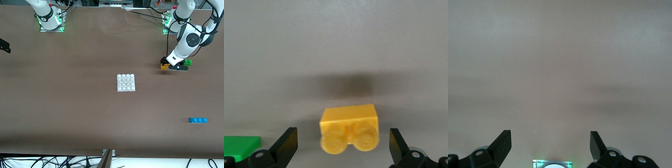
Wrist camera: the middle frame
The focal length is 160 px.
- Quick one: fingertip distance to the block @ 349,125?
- 0.9 cm
